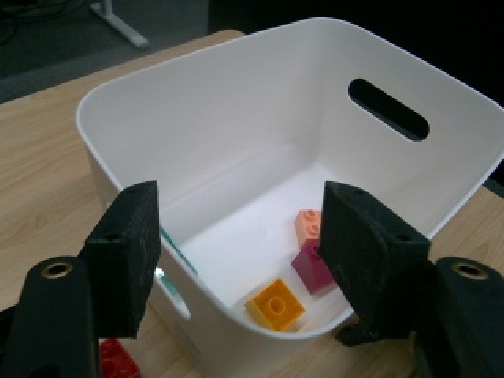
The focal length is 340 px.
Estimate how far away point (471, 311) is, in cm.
5.5
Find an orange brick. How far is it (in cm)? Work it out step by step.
Location: (273, 307)
Endpoints: (261, 291), (288, 325)
Span in the image = √((288 - 261)² + (325 - 291)²) = 43 px
Actual span ≈ 3.1 cm
Distance from the camera = focal length · actual span / span in the image = 340 · 3.1 / 43 = 24.5 cm
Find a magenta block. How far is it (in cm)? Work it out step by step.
Location: (309, 263)
Endpoints: (301, 249), (324, 286)
Span in the image = √((324 - 301)² + (286 - 249)²) = 44 px
Actual span ≈ 3.6 cm
Distance from the camera = focal length · actual span / span in the image = 340 · 3.6 / 44 = 27.8 cm
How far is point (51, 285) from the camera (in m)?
0.062
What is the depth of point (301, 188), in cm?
36.1
